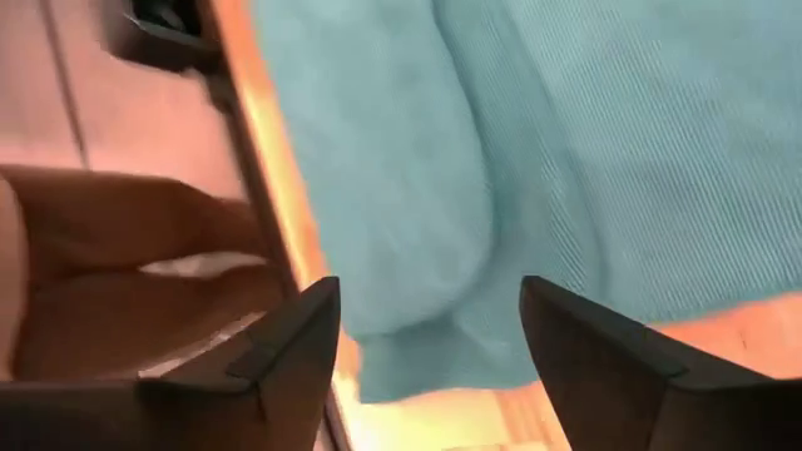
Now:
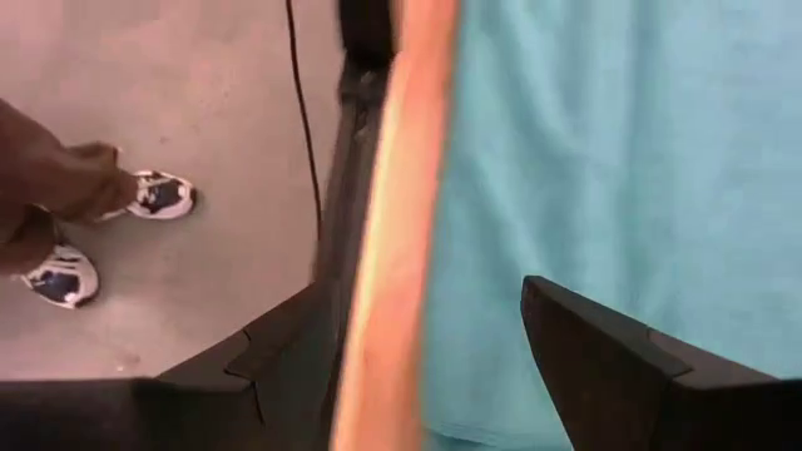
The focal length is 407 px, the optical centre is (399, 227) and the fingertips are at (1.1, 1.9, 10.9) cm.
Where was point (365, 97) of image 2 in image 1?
[223, 92]
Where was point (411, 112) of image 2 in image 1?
[260, 88]
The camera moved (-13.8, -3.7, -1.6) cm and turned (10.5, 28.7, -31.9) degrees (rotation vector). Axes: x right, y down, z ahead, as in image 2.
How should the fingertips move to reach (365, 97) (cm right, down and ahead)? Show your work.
Match in image 1: (223, 92)
Lens distortion: small
Corrected for the turn = (223, 92) rotated by (-10.5, -28.7, 31.9) degrees = (55, -21)
Parallax in x = 55 - 365 = -310 px
Pixels from centre = 55 - 399 = -344 px
Depth = (focal length · move right - pixels from centre · move ahead) / parallax = (407 · (-13.8) - (-344) · (-1.6)) / (-310) = (-5616.6 - 550.4) / (-310) = -6167 / (-310) = 19.9 cm
Right of the camera = (x - centre x) · depth / focal length = (365 - 399) · 19.9 / 407 = -1.7 cm
Down from the camera = (y - centre y) · depth / focal length = (97 - 227) · 19.9 / 407 = -6.4 cm
From the fingertips = (right, down, depth) - fingertips = (-1.7, -6.4, 19.9) - (1.1, 1.9, 10.9) = (-2.8, -8.3, 9.0) cm
Would the fingertips close on that exact spot? no
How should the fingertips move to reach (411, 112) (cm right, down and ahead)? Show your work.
Match in image 1: (260, 88)
Lens distortion: small
Corrected for the turn = (260, 88) rotated by (-10.5, -28.7, 31.9) degrees = (107, 11)
Parallax in x = 107 - 411 = -304 px
Pixels from centre = 107 - 399 = -292 px
Depth = (focal length · move right - pixels from centre · move ahead) / parallax = (407 · (-13.8) - (-292) · (-1.6)) / (-304) = (-5616.6 - 467.2) / (-304) = -6083.8 / (-304) = 20.0 cm
Right of the camera = (x - centre x) · depth / focal length = (411 - 399) · 20.0 / 407 = 0.6 cm
Down from the camera = (y - centre y) · depth / focal length = (112 - 227) · 20.0 / 407 = -5.7 cm
From the fingertips = (right, down, depth) - fingertips = (0.6, -5.7, 20.0) - (1.1, 1.9, 10.9) = (-0.5, -7.6, 9.1) cm
Would the fingertips close on that exact spot? no
